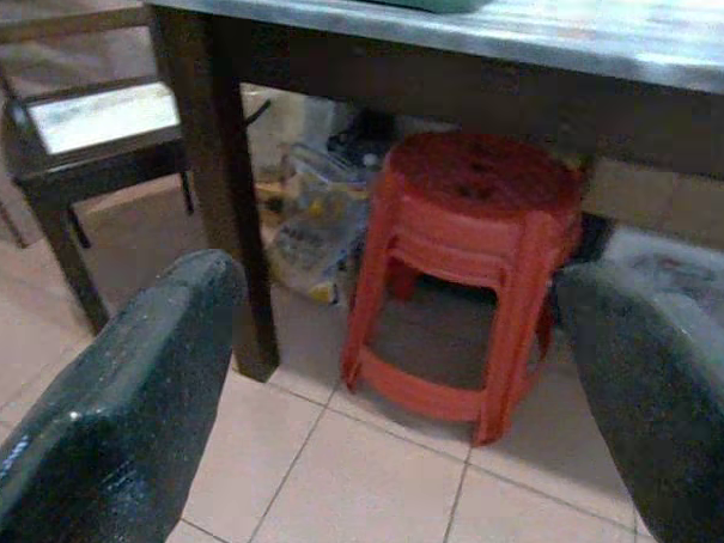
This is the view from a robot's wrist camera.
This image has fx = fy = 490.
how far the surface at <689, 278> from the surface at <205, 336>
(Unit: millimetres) ~966 millimeters
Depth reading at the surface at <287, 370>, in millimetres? ~998 millimeters
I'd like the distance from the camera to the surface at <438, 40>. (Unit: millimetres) ~390 millimeters
